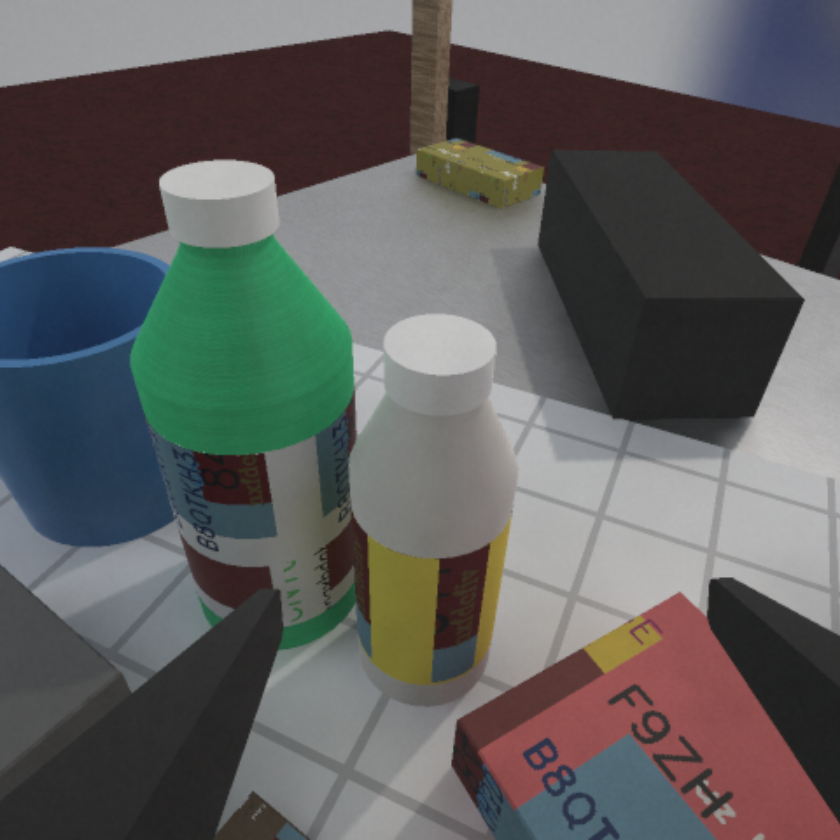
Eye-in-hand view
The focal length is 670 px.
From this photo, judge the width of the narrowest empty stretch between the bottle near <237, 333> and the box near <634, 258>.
0.169 m.
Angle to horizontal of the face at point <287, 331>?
58°.
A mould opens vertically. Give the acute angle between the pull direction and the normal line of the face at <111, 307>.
87°.
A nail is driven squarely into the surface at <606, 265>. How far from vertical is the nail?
90°.
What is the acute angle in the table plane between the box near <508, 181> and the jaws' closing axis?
46°.
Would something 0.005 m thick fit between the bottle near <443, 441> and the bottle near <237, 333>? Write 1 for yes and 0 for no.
1
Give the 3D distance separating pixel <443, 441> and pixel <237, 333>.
0.064 m.
